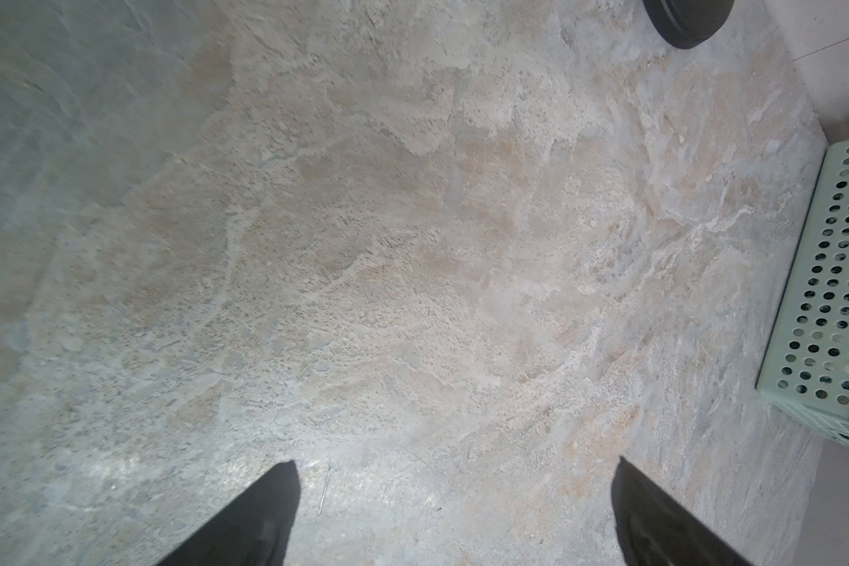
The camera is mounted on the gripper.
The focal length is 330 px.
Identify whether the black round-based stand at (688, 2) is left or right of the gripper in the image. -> right
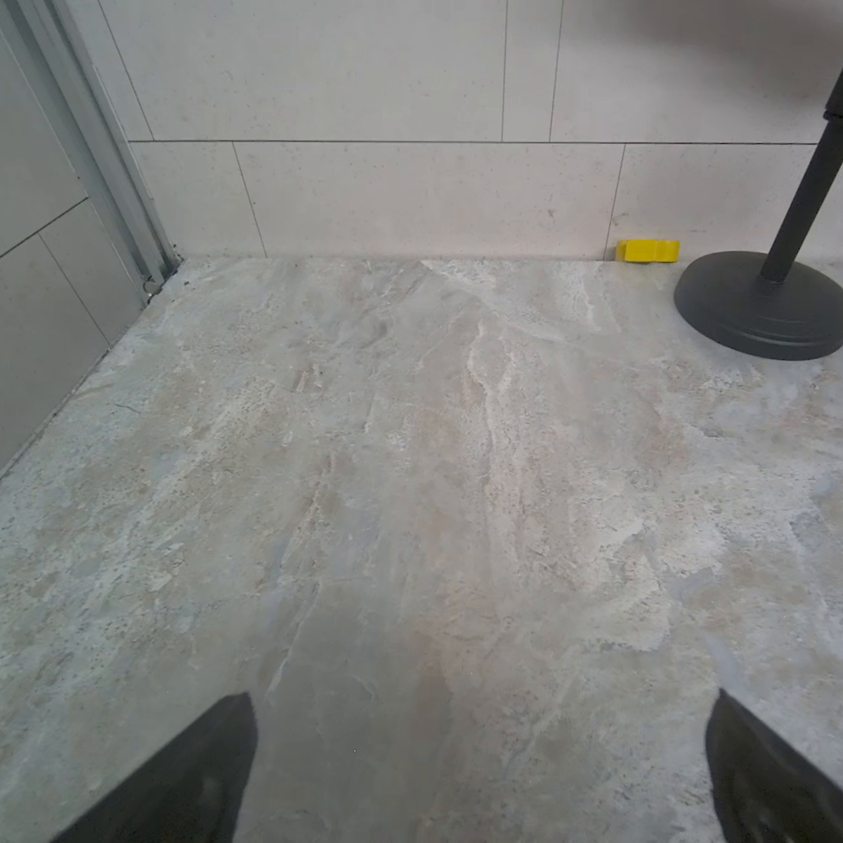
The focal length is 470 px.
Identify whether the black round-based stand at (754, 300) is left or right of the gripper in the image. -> right
